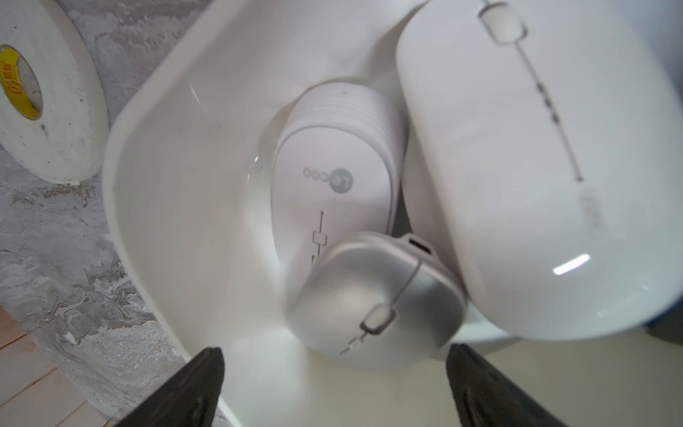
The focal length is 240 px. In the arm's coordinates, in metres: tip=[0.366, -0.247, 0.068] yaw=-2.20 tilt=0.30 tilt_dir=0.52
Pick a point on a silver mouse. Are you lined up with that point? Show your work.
Silver mouse: at (378, 309)
Going straight down, the gripper lands at: (360, 276)
Gap right in the picture ≈ 0.015 m
Gap up in the picture ≈ 0.020 m (measured in the arm's xy plane; from this camera angle, the point appears below the landing spot)
Picture right, in the arm's axes = (cos(yaw), sin(yaw)) = (cos(-2.20), sin(-2.20)) = (-0.589, -0.808)
Picture up, in the arm's axes = (-sin(yaw), cos(yaw)) = (0.808, -0.589)
Move = gap right · picture right + gap up · picture up = 0.015 · (-0.589, -0.808) + 0.020 · (0.808, -0.589) = (0.007, -0.024) m
Goal = tip + move = (0.366, -0.247) + (0.007, -0.024) = (0.373, -0.271) m
Distance to move = √(0.007² + (-0.024)²) = 0.025 m
Lined up (within 0.02 m)? 0.025 ≥ 0.02, so no
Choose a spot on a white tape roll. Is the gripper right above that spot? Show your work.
White tape roll: at (58, 143)
Going straight down, the gripper lands at: (360, 276)
Gap right in the picture ≈ -0.209 m
Gap up in the picture ≈ 0.072 m
Picture right, in the arm's axes = (cos(yaw), sin(yaw)) = (cos(-2.20), sin(-2.20)) = (-0.589, -0.808)
Picture up, in the arm's axes = (-sin(yaw), cos(yaw)) = (0.808, -0.589)
Move = gap right · picture right + gap up · picture up = -0.209 · (-0.589, -0.808) + 0.072 · (0.808, -0.589) = (0.181, 0.126) m
Goal = tip + move = (0.366, -0.247) + (0.181, 0.126) = (0.547, -0.121) m
Distance to move = √(0.181² + 0.126²) = 0.221 m
Lined up (within 0.02 m)? 0.221 ≥ 0.02, so no
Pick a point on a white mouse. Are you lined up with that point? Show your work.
White mouse: at (544, 105)
Going straight down, the gripper lands at: (360, 276)
Gap right in the picture ≈ 0.055 m
Gap up in the picture ≈ 0.084 m
Picture right, in the arm's axes = (cos(yaw), sin(yaw)) = (cos(-2.20), sin(-2.20)) = (-0.589, -0.808)
Picture up, in the arm's axes = (-sin(yaw), cos(yaw)) = (0.808, -0.589)
Move = gap right · picture right + gap up · picture up = 0.055 · (-0.589, -0.808) + 0.084 · (0.808, -0.589) = (0.035, -0.094) m
Goal = tip + move = (0.366, -0.247) + (0.035, -0.094) = (0.401, -0.341) m
Distance to move = √(0.035² + (-0.094)²) = 0.100 m
Lined up (within 0.02 m)? 0.100 ≥ 0.02, so no
